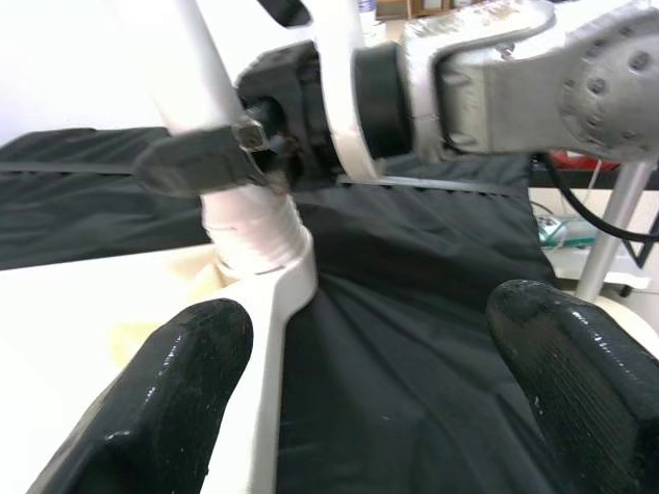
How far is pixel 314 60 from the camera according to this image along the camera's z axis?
0.577 feet

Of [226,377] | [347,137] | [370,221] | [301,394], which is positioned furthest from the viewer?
[370,221]

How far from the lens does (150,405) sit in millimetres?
61

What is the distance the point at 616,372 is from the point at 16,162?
634 millimetres

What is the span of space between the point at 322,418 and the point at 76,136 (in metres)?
0.535

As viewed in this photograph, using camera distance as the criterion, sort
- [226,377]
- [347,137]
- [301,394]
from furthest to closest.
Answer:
[301,394], [347,137], [226,377]

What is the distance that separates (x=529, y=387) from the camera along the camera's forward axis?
0.083 metres

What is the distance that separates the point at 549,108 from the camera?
14.9 cm

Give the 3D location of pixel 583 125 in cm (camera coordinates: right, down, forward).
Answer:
(9.0, -4.3, 14.7)

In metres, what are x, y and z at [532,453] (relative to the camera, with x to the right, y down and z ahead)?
(0.092, 0.093, 0.188)

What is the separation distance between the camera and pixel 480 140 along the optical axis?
0.168 m

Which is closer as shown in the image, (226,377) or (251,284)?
(226,377)

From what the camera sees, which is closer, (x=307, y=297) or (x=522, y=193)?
(x=307, y=297)

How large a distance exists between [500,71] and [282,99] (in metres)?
0.086

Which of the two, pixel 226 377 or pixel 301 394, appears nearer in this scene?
pixel 226 377

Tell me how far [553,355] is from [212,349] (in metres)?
0.062

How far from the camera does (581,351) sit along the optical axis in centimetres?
6.8

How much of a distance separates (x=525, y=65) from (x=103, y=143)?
0.531 metres

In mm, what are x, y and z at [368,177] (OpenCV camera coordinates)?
(17, -31, 185)

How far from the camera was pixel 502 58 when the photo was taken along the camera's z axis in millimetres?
145

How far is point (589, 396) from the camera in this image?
0.214 feet

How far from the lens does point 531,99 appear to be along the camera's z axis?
14.9cm

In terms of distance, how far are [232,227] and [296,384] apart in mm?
92
